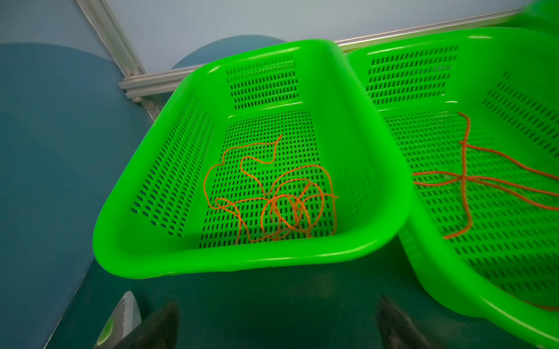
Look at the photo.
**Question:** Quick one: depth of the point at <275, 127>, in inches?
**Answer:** Roughly 14.4 in.

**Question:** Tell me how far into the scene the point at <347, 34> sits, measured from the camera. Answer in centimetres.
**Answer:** Close to 38.7 cm.

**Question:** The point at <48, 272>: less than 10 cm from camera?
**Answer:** No

